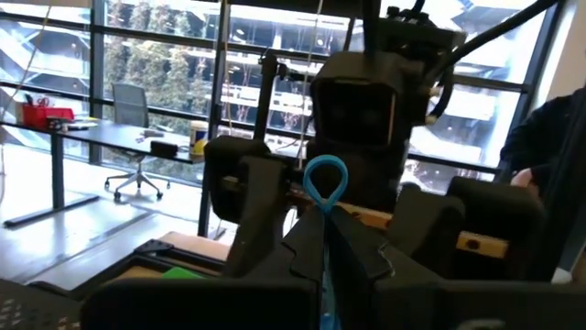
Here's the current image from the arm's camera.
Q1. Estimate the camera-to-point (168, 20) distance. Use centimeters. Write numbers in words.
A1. three hundred nineteen centimetres

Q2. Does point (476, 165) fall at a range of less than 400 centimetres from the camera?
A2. yes

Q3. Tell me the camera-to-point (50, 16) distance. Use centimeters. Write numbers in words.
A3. three hundred thirty-three centimetres

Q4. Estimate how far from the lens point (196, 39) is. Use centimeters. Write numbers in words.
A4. three hundred eighteen centimetres

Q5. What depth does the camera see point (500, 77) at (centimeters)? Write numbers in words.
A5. two hundred eighty centimetres

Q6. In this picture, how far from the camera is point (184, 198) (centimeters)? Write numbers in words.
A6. three hundred twenty centimetres

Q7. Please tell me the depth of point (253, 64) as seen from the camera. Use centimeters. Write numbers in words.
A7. three hundred fifteen centimetres

